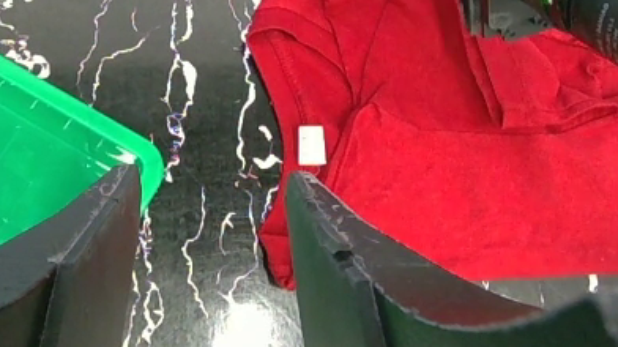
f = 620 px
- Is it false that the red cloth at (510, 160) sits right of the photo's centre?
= no
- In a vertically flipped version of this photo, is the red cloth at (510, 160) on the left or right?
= right
